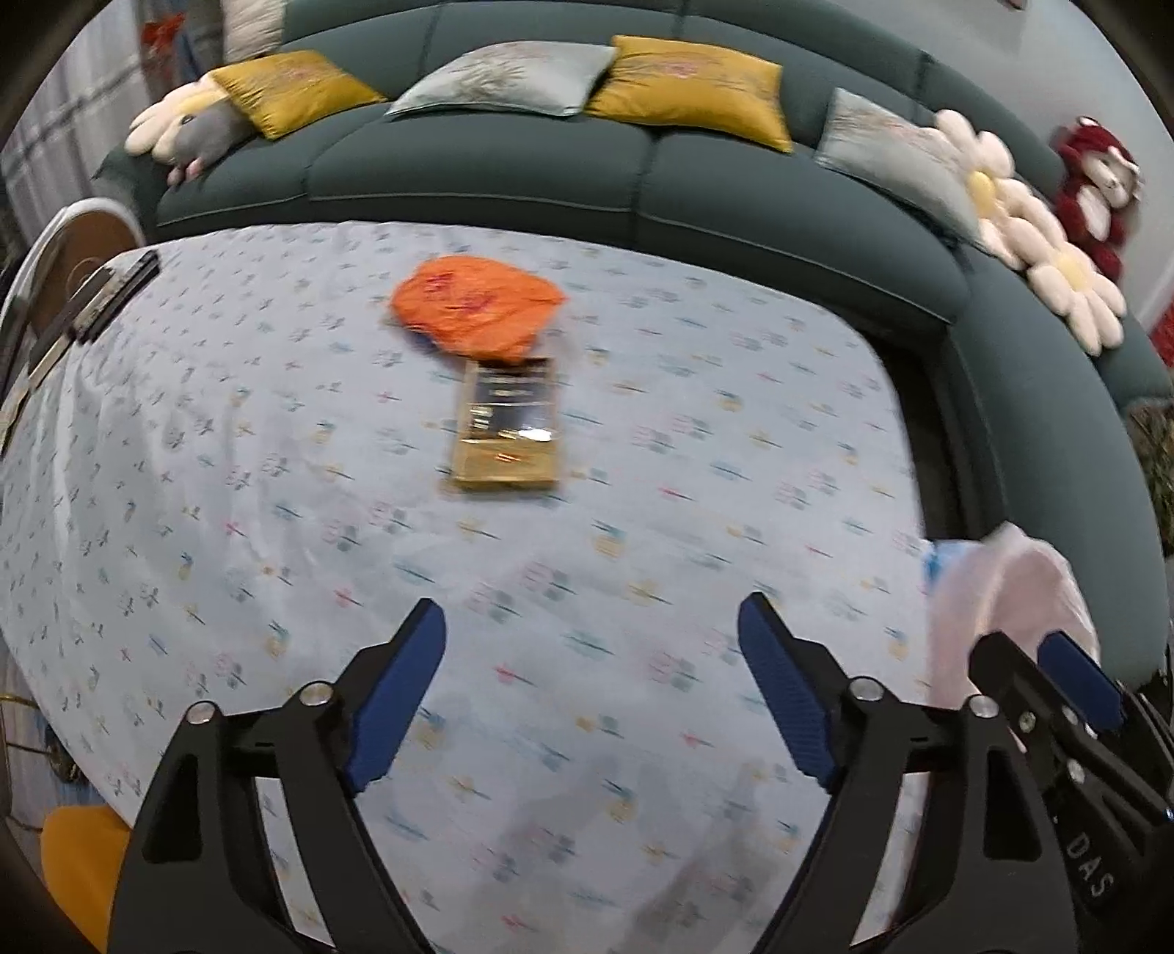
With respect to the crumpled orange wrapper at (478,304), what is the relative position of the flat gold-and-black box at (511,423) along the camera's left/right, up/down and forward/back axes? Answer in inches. 1.3 inches right / 3.6 inches down / 1.4 inches back
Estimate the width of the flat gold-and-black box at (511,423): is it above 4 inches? no
